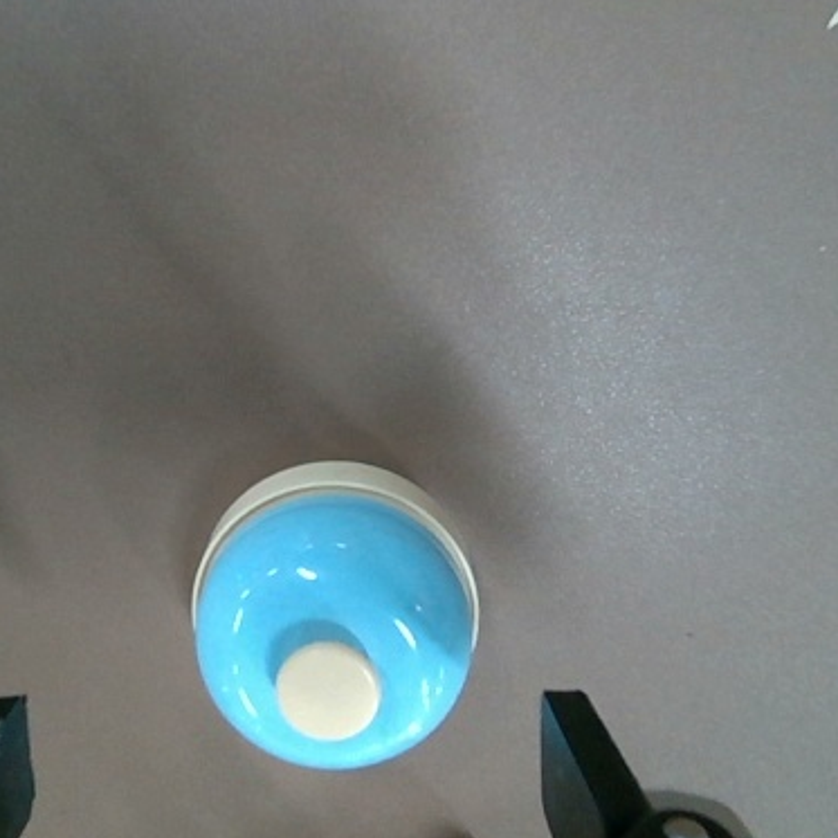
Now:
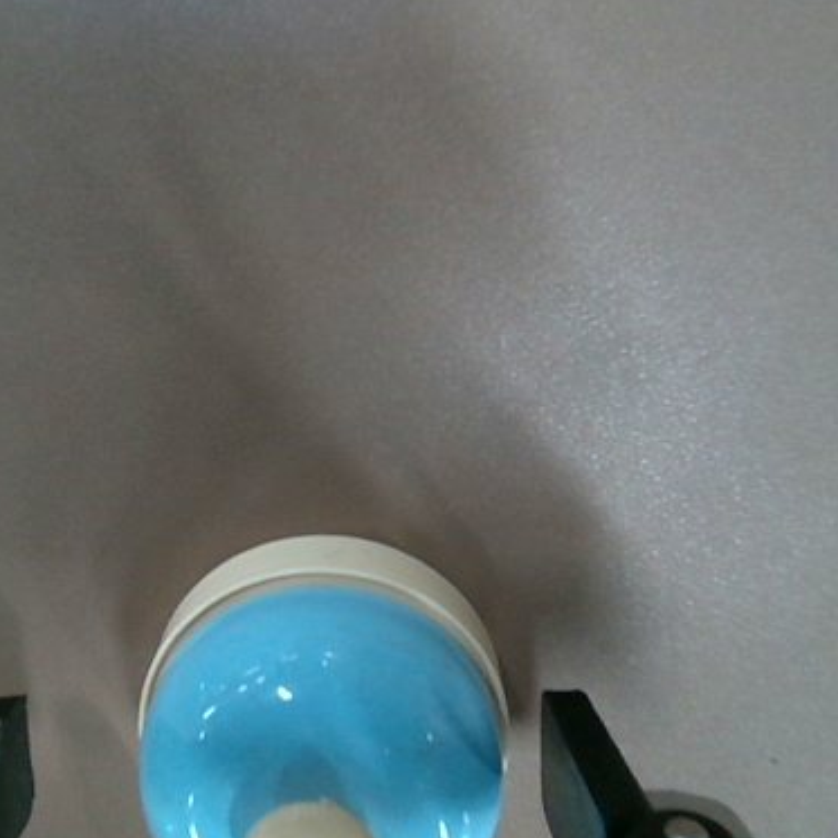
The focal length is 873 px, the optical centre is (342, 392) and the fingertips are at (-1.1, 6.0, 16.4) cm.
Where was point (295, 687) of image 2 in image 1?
[314, 568]
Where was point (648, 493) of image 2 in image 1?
[582, 422]
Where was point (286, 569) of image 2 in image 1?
[300, 484]
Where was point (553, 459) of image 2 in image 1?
[508, 397]
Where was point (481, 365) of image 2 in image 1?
[451, 326]
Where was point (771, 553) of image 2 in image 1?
[680, 468]
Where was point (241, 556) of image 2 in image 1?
[265, 479]
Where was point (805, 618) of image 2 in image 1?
[709, 520]
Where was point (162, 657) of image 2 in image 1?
[210, 555]
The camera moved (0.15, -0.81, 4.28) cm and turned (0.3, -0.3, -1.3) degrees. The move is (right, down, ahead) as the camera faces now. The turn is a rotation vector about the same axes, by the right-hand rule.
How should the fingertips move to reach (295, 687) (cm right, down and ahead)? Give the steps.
In image 1: (314, 568)
Lens distortion: small
With the camera's turn undone = (314, 568) rotated by (-0.3, 0.3, 1.3) degrees = (315, 572)
Shift in y = 572 - 687 = -115 px
Pixels from centre = 572 - 392 = 180 px
Depth = (focal length * move down - pixels from centre * move ahead) / shift = (873 * (-0.81) - 180 * 4.28) / (-115) = (-707.13 - 770.4) / (-115) = -1477.53 / (-115) = 12.8 cm
Right of the camera = (x - centre x) * depth / focal length = (295 - 342) * 12.8 / 873 = -0.7 cm
Down from the camera = (y - centre y) * depth / focal length = (687 - 392) * 12.8 / 873 = 4.3 cm
Offset = (right, down, depth) - fingertips = (-0.7, 4.3, 12.8) - (-1.1, 6.0, 16.4) = (0.4, -1.7, -3.6) cm
Would closing now pinch that exact spot? no
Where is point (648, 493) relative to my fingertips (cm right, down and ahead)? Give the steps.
In image 1: (582, 422)
Lens distortion: small
With the camera's turn undone = (582, 422) rotated by (-0.3, 0.3, 1.3) degrees = (586, 432)
Shift in x = 586 - 648 = -62 px
Pixels from centre = 586 - 342 = 244 px
Depth = (focal length * move right - pixels from centre * move ahead) / shift = (873 * 0.15 - 244 * 4.28) / (-62) = (130.95 - 1044.32) / (-62) = -913.37 / (-62) = 14.7 cm
Right of the camera = (x - centre x) * depth / focal length = (648 - 342) * 14.7 / 873 = 5.2 cm
Down from the camera = (y - centre y) * depth / focal length = (493 - 392) * 14.7 / 873 = 1.7 cm
Offset = (right, down, depth) - fingertips = (5.2, 1.7, 14.7) - (-1.1, 6.0, 16.4) = (6.3, -4.3, -1.7) cm
Would closing now pinch that exact spot? no
